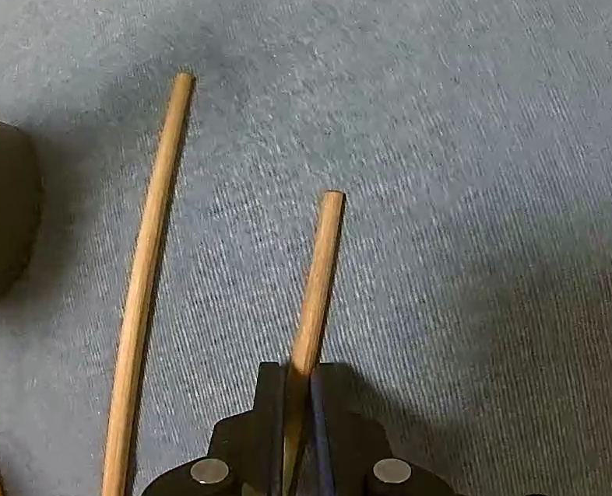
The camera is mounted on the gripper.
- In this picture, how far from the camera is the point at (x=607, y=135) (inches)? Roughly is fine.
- 4 inches.
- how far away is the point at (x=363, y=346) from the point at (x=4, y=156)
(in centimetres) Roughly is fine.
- 13 centimetres.
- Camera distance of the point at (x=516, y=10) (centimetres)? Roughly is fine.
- 12 centimetres.
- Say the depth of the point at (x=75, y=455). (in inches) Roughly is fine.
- 6 inches.
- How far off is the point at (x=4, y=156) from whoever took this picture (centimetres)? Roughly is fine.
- 13 centimetres.
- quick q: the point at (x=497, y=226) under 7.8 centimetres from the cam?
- No.
